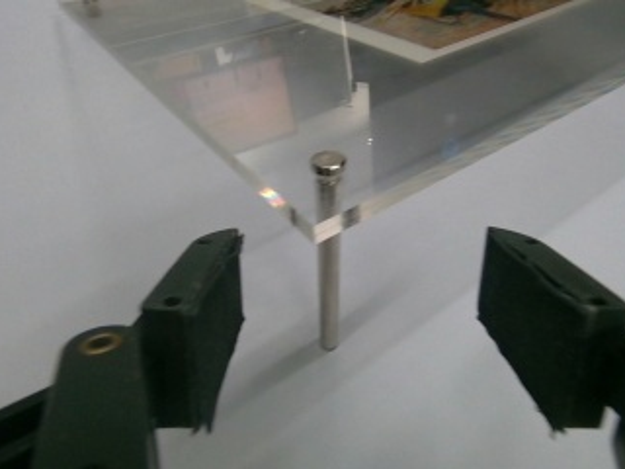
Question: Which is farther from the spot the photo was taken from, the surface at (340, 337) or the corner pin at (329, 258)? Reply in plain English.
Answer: The surface at (340, 337).

